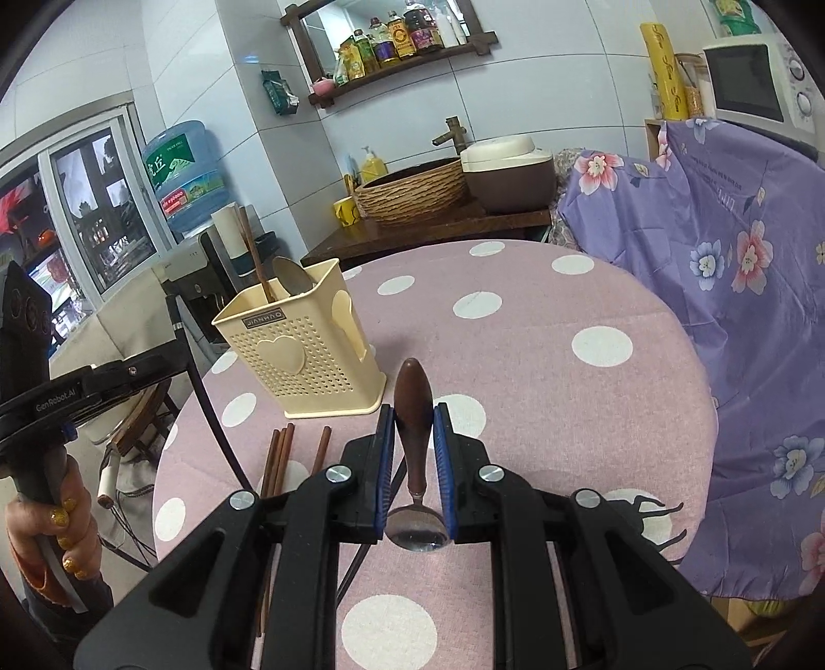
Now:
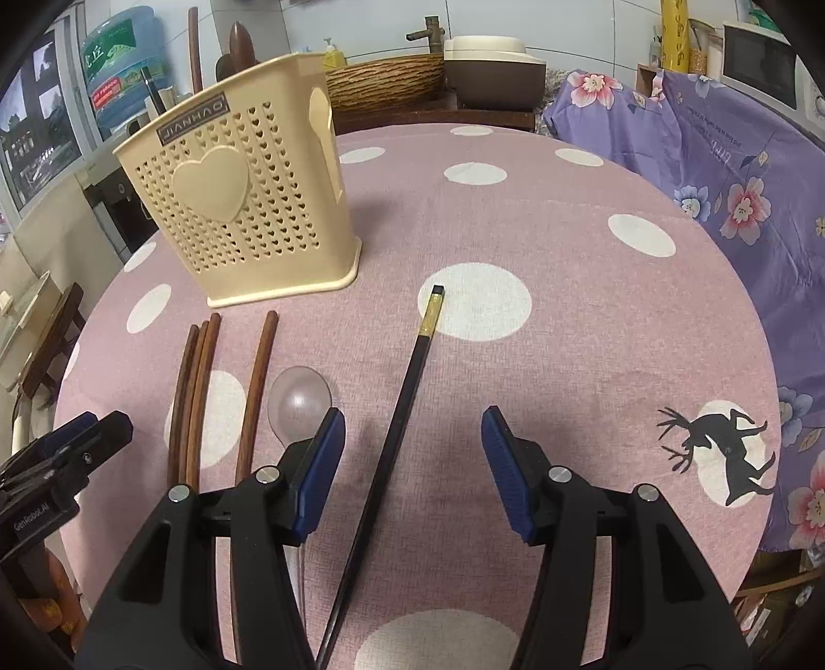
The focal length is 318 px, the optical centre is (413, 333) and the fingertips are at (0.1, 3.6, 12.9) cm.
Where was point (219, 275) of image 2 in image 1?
[292, 400]
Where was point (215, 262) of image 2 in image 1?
[289, 392]
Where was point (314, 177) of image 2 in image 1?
[342, 351]
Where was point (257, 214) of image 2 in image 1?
[313, 371]
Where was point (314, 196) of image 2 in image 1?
[345, 362]
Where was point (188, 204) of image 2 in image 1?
[269, 361]
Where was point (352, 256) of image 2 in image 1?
[378, 390]
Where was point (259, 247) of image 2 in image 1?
[316, 388]
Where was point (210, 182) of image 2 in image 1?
[281, 353]
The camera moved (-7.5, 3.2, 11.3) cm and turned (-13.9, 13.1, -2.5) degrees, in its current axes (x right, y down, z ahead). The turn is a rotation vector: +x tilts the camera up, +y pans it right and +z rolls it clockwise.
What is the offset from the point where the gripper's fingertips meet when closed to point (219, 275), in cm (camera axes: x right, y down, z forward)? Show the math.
In image 1: (292, 400)
Lens distortion: too large to triangulate
Depth by eye ≈ 20.2 cm
Right of the camera ≈ -14.4 cm
Down from the camera ≈ -4.3 cm
From the fingertips = (right, down, depth) - fingertips = (-14.4, -4.3, 20.2) - (0.1, 3.6, 12.9) = (-14.5, -7.9, 7.3) cm
Between the fingers? no
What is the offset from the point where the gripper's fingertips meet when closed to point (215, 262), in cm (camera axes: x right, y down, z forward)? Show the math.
In image 1: (289, 392)
Lens distortion: too large to triangulate
Depth by eye ≈ 19.6 cm
Right of the camera ≈ -14.5 cm
Down from the camera ≈ -5.2 cm
From the fingertips = (right, down, depth) - fingertips = (-14.5, -5.2, 19.6) - (0.1, 3.6, 12.9) = (-14.6, -8.8, 6.7) cm
Between the fingers? no
